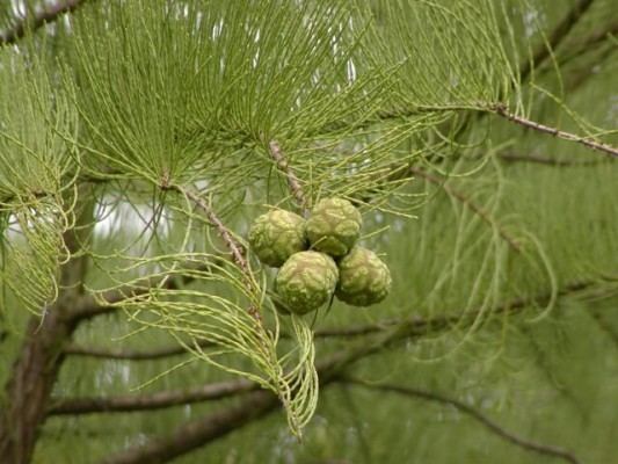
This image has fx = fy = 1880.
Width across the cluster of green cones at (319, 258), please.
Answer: 61 millimetres
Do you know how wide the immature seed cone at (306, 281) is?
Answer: 23 millimetres
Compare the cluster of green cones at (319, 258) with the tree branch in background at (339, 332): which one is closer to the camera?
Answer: the cluster of green cones
